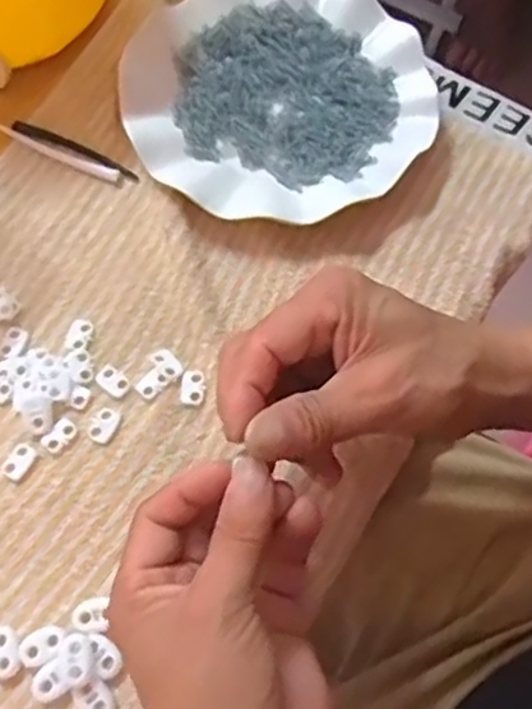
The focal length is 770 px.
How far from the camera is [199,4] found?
0.486m

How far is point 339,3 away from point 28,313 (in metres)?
0.277

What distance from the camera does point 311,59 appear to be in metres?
0.480

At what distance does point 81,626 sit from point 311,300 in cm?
18.7

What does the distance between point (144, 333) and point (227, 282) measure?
56 millimetres

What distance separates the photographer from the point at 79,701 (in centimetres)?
34.4

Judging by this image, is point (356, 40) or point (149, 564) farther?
point (356, 40)

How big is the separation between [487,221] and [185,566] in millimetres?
260

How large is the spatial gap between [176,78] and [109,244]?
0.382 feet

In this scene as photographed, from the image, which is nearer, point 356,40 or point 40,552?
point 40,552

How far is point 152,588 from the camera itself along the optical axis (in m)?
0.305

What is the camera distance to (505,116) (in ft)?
1.577

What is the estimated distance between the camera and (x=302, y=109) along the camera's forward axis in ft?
1.535

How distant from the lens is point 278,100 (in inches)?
18.55

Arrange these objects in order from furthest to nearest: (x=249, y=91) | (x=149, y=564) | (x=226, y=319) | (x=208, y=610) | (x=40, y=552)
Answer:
(x=249, y=91)
(x=226, y=319)
(x=40, y=552)
(x=149, y=564)
(x=208, y=610)

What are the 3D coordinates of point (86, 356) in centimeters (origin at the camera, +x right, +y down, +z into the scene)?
(-9.7, 0.1, 41.1)

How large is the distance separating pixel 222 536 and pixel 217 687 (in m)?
0.053

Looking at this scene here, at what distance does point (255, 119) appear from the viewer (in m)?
0.466

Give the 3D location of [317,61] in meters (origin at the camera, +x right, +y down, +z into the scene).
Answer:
(0.032, -0.182, 0.478)

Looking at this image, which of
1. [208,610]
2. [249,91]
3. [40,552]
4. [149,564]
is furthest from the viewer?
[249,91]

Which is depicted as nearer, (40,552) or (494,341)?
(494,341)

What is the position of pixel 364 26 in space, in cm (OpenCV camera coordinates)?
(6.2, -20.7, 48.4)

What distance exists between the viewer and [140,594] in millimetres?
303
